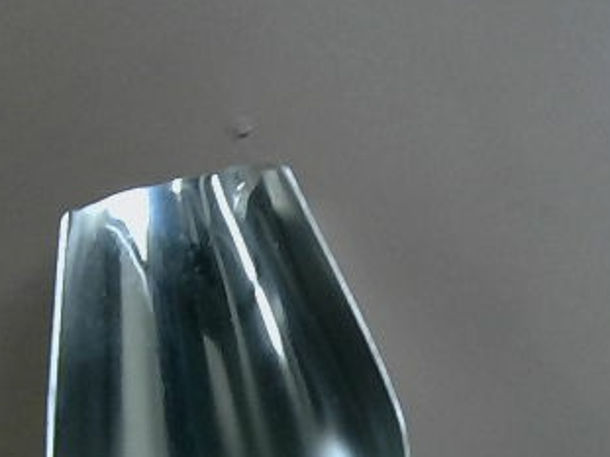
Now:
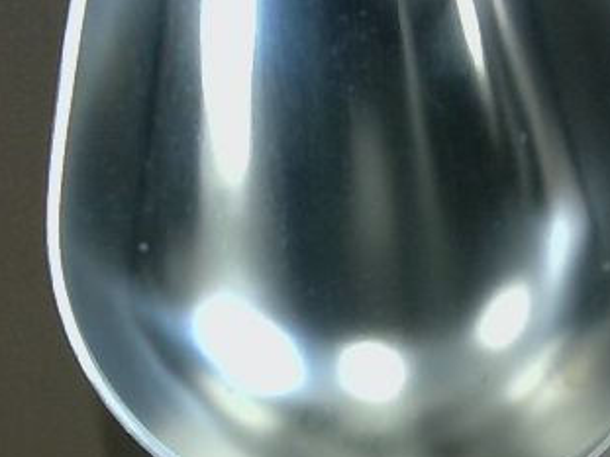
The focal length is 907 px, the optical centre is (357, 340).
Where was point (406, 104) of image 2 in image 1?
[249, 394]
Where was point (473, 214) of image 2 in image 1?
[300, 450]
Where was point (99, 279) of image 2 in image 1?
out of view
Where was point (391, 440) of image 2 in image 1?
out of view
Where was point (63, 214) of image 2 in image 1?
out of view
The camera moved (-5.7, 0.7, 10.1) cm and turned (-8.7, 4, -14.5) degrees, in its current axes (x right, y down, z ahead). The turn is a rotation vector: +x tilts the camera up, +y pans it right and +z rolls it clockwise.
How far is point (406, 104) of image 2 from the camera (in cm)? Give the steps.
Match in image 1: (249, 394)
Lens distortion: small
With the camera's turn undone = (249, 394) rotated by (8.7, -4, 14.5) degrees = (191, 220)
Parallax in x = 191 - 406 = -215 px
Pixels from centre = 191 - 357 = -166 px
Depth = (focal length × move right - pixels from centre × move ahead) / parallax = (907 × (-5.7) - (-166) × 10.1) / (-215) = (-5169.9 - (-1676.6)) / (-215) = -3493.3 / (-215) = 16.2 cm
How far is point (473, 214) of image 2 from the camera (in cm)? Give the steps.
Match in image 1: (300, 450)
Lens distortion: small
With the camera's turn undone = (300, 450) rotated by (8.7, -4, 14.5) degrees = (229, 288)
Parallax in x = 229 - 473 = -244 px
Pixels from centre = 229 - 357 = -128 px
Depth = (focal length × move right - pixels from centre × move ahead) / parallax = (907 × (-5.7) - (-128) × 10.1) / (-244) = (-5169.9 - (-1292.8)) / (-244) = -3877.1 / (-244) = 15.9 cm
